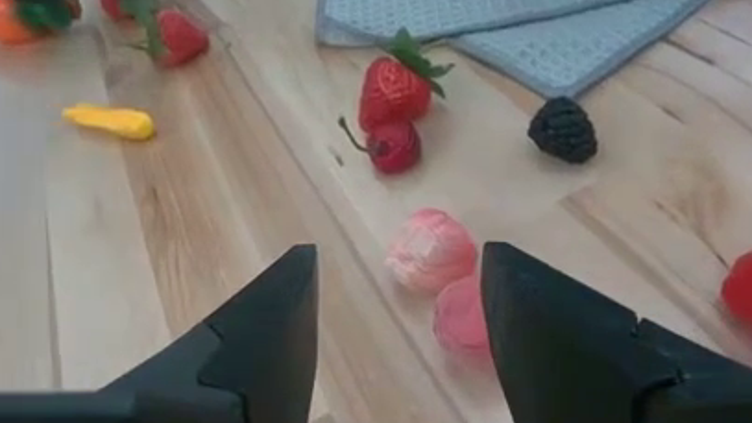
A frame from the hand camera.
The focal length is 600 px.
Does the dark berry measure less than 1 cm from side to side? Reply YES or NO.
NO
